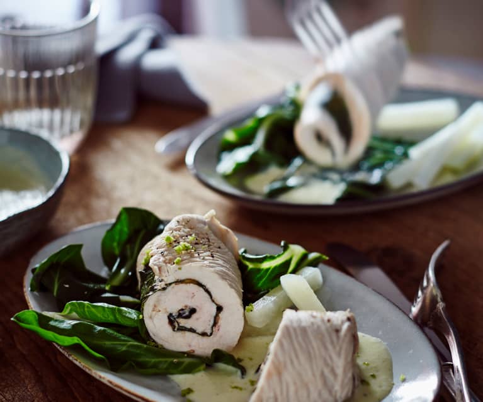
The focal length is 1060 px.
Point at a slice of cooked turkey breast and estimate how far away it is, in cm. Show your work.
Location: (193, 285)
Edges: (187, 215), (196, 353)
Apparent span = √((196 - 187)² + (353 - 215)²) = 138 px
Physical span ≈ 8.0 cm
Distance from the camera = focal length × physical span / apparent span = 1060 × 8.0 / 138 = 61.4 cm
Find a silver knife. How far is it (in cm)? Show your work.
Location: (198, 126)
Edges: (155, 150), (280, 94)
Apparent span = √((280 - 155)² + (150 - 94)²) = 137 px
Physical span ≈ 11.3 cm
Distance from the camera = focal length × physical span / apparent span = 1060 × 11.3 / 137 = 87.4 cm
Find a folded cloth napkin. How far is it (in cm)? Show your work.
Location: (139, 69)
Edges: (131, 116), (136, 16)
Apparent span = √((136 - 131)² + (116 - 16)²) = 100 px
Physical span ≈ 8.9 cm
Distance from the camera = focal length × physical span / apparent span = 1060 × 8.9 / 100 = 94.3 cm
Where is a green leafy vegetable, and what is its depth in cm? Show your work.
Location: (108, 344)
Edges: (14, 316), (203, 368)
Apparent span = √((203 - 14)² + (368 - 316)²) = 196 px
Physical span ≈ 11.2 cm
Distance from the camera = focal length × physical span / apparent span = 1060 × 11.2 / 196 = 60.6 cm
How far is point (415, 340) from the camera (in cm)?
60.5
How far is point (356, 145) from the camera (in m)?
0.834
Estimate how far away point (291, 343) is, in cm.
57.3
